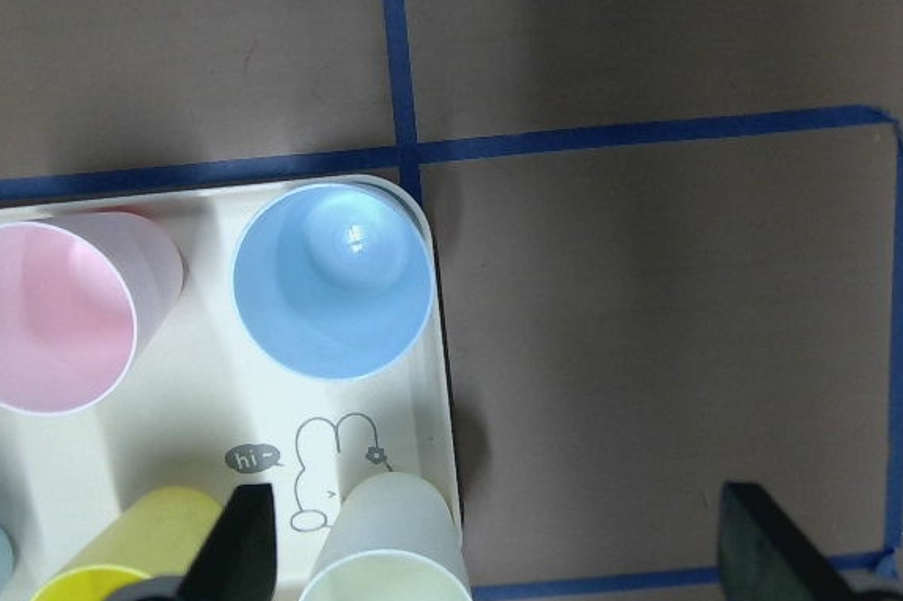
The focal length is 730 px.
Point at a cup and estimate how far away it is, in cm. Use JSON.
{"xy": [54, 304], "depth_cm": 33.2}
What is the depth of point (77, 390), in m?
0.292
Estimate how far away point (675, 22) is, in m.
0.338
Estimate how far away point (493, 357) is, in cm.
36.9
